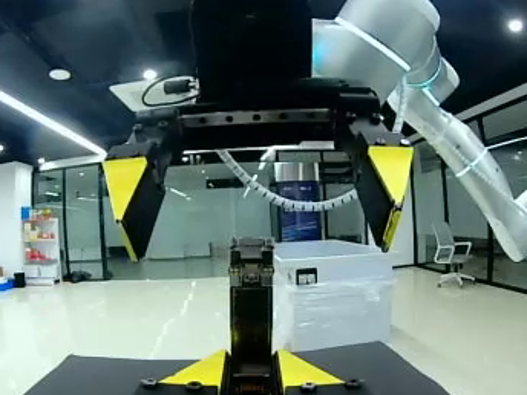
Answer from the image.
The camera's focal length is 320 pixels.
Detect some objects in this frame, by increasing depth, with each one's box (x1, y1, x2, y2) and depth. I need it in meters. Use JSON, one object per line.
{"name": "white plastic box", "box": [273, 240, 394, 352], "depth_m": 2.296}
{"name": "white office chair", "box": [432, 222, 475, 288], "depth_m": 4.113}

